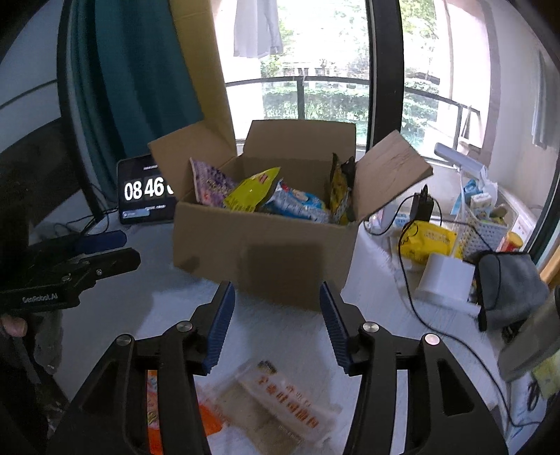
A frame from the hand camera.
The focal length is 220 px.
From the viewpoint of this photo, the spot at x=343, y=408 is 179 millimeters away.
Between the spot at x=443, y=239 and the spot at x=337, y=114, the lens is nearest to the spot at x=443, y=239.
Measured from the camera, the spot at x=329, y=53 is 1323 millimeters away.
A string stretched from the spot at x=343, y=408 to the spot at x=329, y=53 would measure 2057 millimeters.
